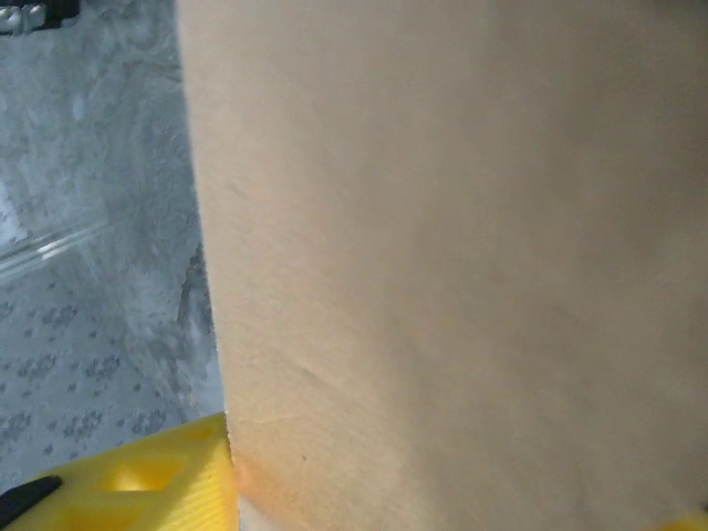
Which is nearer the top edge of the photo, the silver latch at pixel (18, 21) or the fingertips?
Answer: the silver latch at pixel (18, 21)
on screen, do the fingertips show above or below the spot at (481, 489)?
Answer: above
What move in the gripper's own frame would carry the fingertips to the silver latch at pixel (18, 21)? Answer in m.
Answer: left: 0.16, up: 0.09, forward: 0.17
